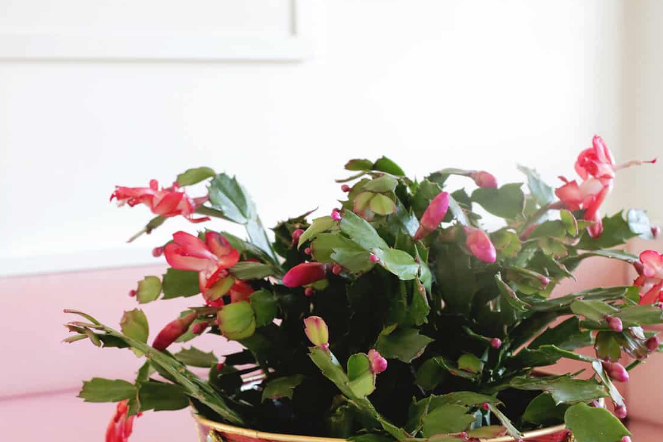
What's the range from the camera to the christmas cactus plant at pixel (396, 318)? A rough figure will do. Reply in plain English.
Its depth is about 0.83 metres.
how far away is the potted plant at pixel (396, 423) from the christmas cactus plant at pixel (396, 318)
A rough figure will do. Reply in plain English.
Looks like 0.07 metres.
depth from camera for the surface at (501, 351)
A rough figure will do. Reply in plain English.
0.87 metres from the camera.
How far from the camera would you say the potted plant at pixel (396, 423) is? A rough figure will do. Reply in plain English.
0.87 metres, roughly.
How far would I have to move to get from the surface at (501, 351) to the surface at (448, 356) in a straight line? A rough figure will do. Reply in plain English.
I'd say 0.03 metres.
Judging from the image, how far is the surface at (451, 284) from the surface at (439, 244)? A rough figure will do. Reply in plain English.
Straight line: 0.02 metres.
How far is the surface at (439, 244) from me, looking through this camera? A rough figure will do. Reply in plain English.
The surface at (439, 244) sits about 0.85 metres away.
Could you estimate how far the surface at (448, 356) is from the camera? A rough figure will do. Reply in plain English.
About 0.86 metres from the camera.
